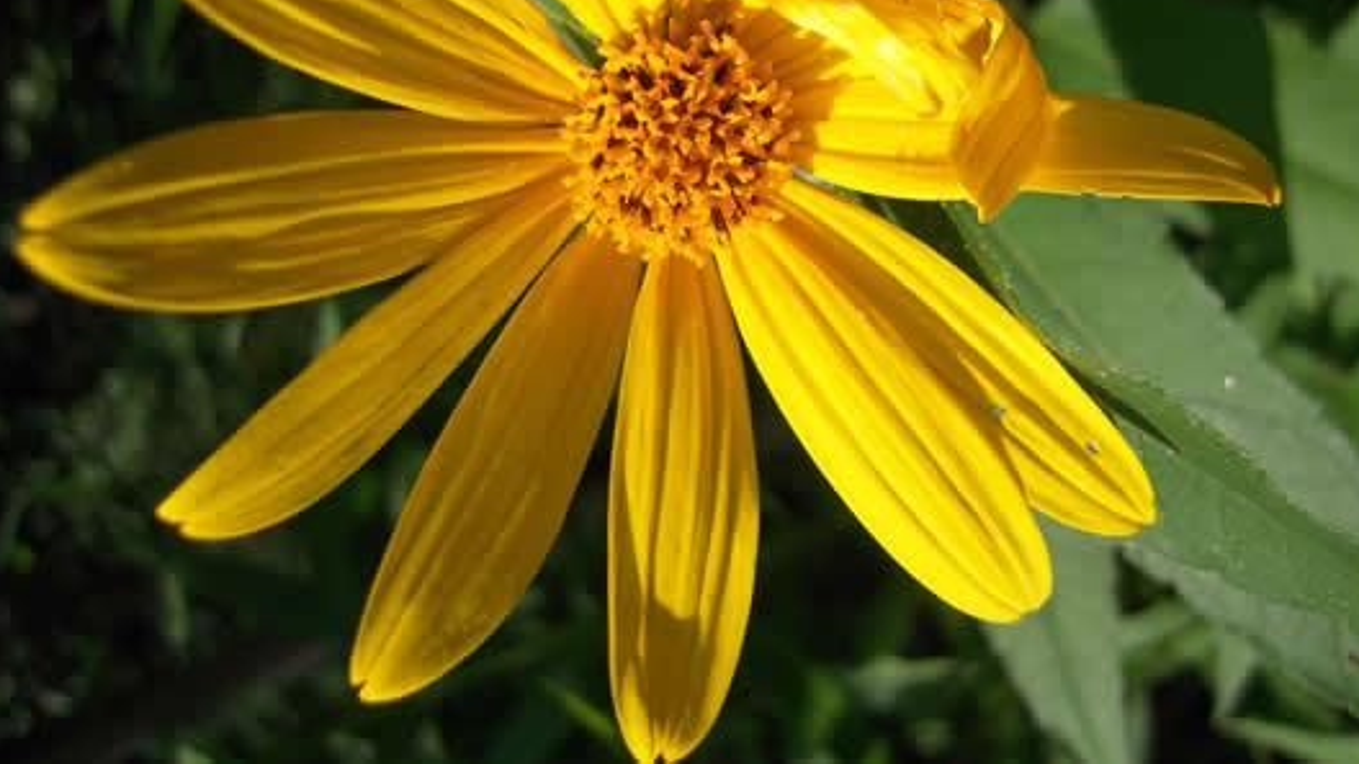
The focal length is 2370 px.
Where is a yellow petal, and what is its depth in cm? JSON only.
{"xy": [274, 209], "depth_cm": 12.7}
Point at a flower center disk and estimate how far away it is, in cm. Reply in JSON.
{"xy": [678, 135], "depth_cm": 13.9}
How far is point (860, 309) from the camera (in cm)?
14.0
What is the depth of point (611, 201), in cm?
13.9
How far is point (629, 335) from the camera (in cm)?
14.3
